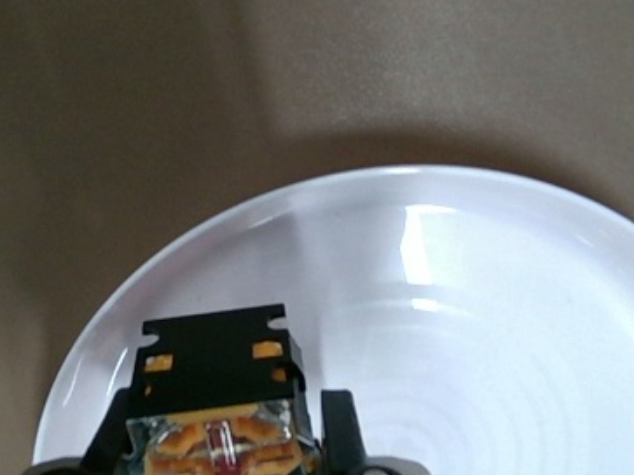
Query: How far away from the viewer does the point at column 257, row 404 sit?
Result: 12.1 centimeters from the camera.
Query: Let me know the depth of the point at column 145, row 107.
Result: Roughly 15.8 centimeters.
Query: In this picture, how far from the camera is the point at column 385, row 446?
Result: It's 19.2 centimeters away.
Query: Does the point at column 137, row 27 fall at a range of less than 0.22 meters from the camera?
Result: yes
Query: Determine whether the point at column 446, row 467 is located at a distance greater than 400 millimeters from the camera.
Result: no
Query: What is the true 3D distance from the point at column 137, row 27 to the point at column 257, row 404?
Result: 8.9 centimeters
